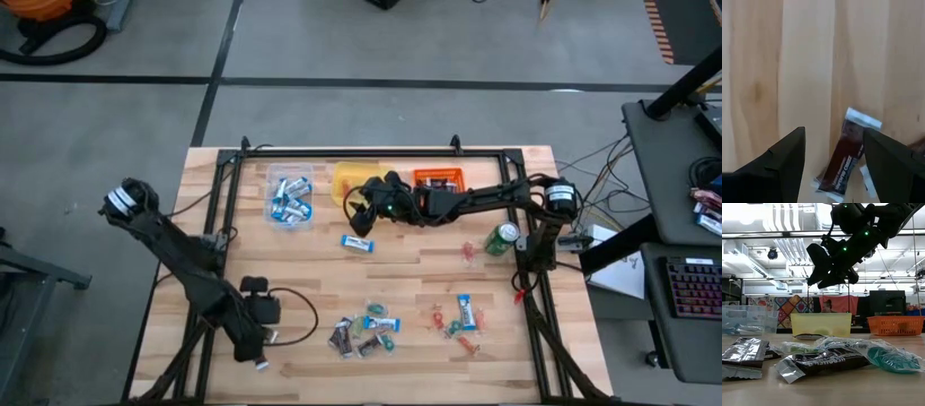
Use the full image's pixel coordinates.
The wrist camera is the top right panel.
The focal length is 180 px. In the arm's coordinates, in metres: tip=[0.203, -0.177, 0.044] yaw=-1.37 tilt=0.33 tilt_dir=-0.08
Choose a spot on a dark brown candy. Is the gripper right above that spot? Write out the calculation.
Dark brown candy: pixel (844, 160)
Going straight down, the gripper lands at: (825, 123)
Gap right in the picture ≈ 0.014 m
Gap up in the picture ≈ -0.030 m
Picture right, in the arm's axes = (cos(yaw), sin(yaw)) = (cos(-1.37), sin(-1.37)) = (0.199, -0.980)
Picture up, in the arm's axes = (-sin(yaw), cos(yaw)) = (0.980, 0.199)
Move = gap right * picture right + gap up * picture up = 0.014 * (0.199, -0.980) + (-0.030) * (0.980, 0.199) = (-0.027, -0.020) m
Target = tip + move = (0.203, -0.177) + (-0.027, -0.020) = (0.176, -0.197) m
Distance to move = sqrt((-0.027)^2 + (-0.020)^2) = 0.034 m
Lined up (within 0.02 m)? 0.034 >= 0.02, so no
